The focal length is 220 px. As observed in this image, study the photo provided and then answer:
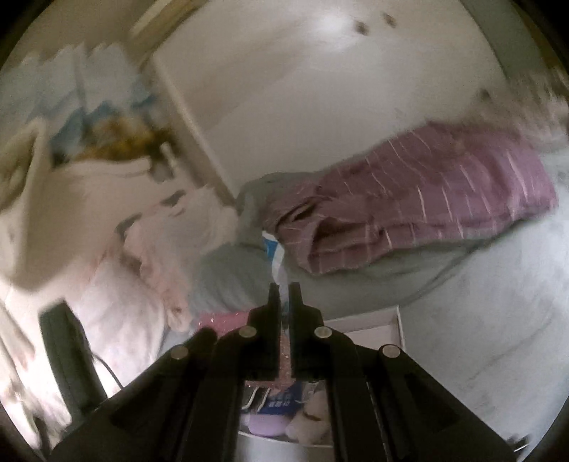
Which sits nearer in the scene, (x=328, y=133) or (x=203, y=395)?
(x=203, y=395)

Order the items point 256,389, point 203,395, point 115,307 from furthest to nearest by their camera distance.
point 115,307
point 256,389
point 203,395

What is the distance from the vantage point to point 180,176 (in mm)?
1146

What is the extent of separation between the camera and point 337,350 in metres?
0.068

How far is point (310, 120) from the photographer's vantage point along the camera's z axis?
3.205ft

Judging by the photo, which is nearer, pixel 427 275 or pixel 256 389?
pixel 256 389

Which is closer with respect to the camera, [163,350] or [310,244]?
[310,244]

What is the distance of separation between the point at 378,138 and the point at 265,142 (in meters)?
0.584

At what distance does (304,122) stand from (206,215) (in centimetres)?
67.2

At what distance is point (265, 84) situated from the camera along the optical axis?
93.2 cm

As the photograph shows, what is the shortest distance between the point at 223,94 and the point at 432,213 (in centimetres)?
117.8

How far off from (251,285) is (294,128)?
0.882m

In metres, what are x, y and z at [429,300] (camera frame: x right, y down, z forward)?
(0.239, 0.107, 0.285)

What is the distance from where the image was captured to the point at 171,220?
835 mm

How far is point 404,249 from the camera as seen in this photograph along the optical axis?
0.960ft

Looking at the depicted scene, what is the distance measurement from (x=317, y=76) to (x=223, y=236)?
2.998ft

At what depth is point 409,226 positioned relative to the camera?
0.285 m

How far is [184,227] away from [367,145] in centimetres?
94.1

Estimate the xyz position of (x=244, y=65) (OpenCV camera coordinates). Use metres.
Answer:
(-0.202, -0.902, 0.897)

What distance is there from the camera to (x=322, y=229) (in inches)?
15.54

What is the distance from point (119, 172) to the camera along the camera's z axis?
788 millimetres

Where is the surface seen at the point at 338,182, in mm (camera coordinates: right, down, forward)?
(211, -197, 795)

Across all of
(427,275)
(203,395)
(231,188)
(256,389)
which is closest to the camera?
(203,395)
